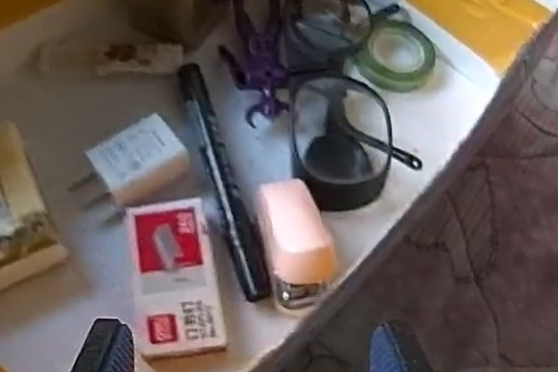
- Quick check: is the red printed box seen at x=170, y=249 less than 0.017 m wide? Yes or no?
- No.
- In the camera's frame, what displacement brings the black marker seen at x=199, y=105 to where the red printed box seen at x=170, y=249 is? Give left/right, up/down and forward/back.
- 0.010 m left, then 0.070 m down, then 0.045 m back.
